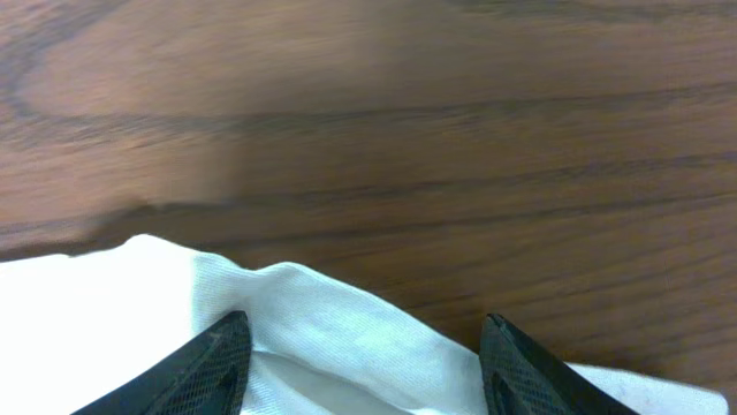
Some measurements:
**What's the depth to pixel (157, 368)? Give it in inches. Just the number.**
2.5

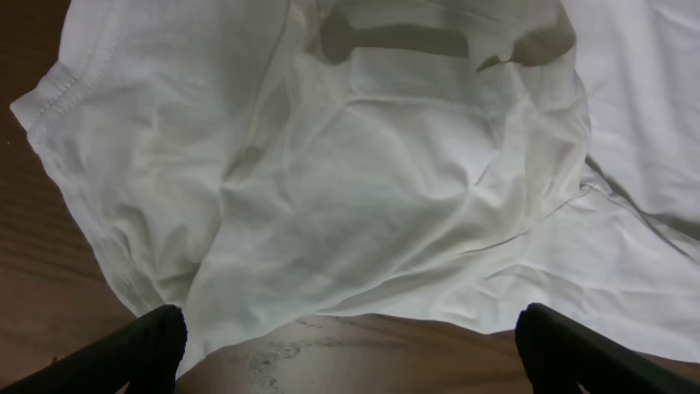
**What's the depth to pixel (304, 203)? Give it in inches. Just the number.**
7.0

